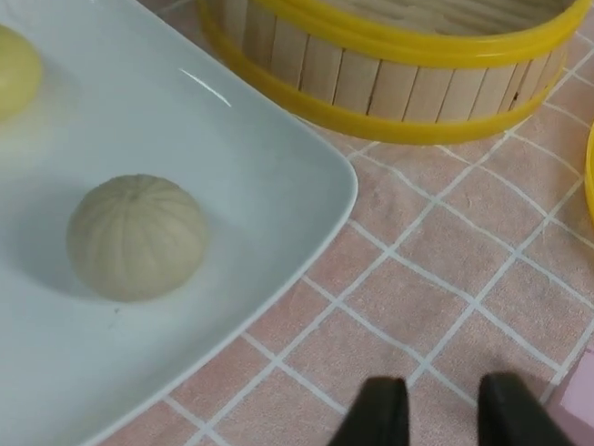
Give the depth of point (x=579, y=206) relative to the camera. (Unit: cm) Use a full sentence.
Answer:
Along the camera's viewing axis, point (x=579, y=206) is 41.9 centimeters out.
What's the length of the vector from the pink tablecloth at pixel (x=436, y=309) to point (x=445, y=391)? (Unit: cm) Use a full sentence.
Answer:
The pink tablecloth at pixel (x=436, y=309) and point (x=445, y=391) are 4.1 centimeters apart.
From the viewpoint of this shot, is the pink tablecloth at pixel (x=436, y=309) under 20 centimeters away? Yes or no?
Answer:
no
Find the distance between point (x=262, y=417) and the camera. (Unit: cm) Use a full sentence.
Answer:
The depth of point (x=262, y=417) is 32.4 centimeters.
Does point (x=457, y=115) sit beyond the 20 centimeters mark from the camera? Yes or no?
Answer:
yes
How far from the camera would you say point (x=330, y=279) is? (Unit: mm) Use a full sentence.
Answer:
Looking through the camera, point (x=330, y=279) is about 371 millimeters away.
